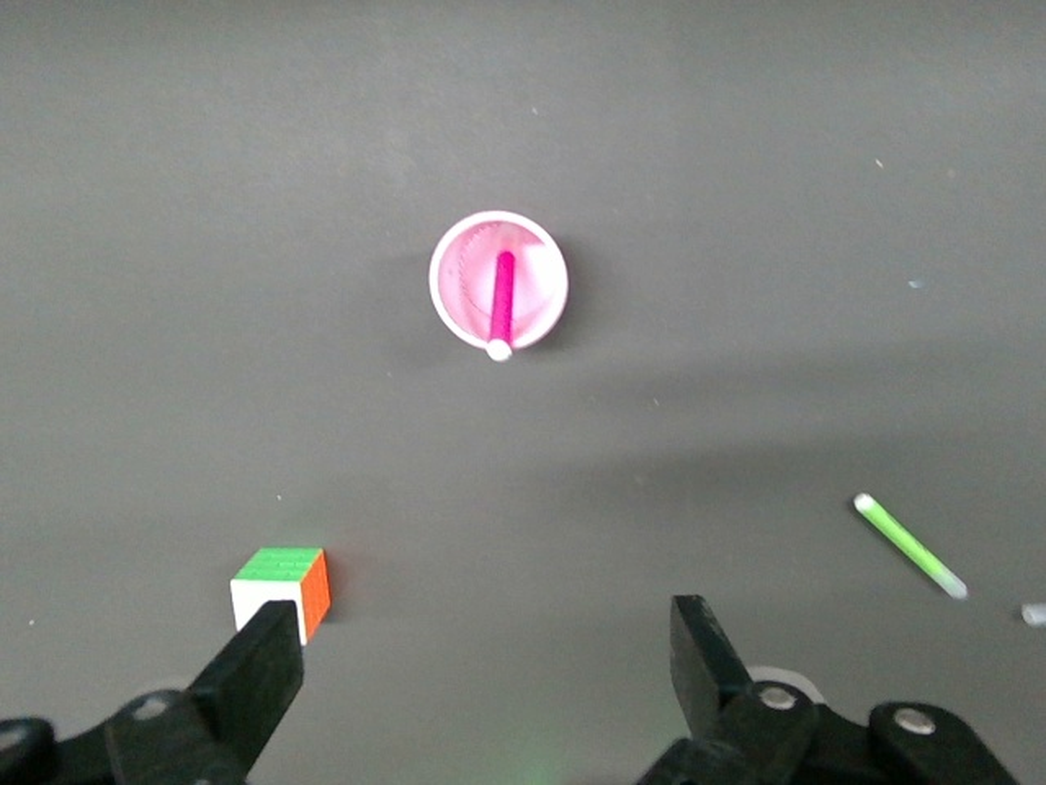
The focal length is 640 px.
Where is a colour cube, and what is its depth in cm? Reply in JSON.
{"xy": [281, 586], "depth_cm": 53.0}
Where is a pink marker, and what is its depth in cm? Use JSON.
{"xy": [500, 300], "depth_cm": 43.2}
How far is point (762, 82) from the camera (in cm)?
46.3
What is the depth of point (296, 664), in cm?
15.1
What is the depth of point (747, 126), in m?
0.472
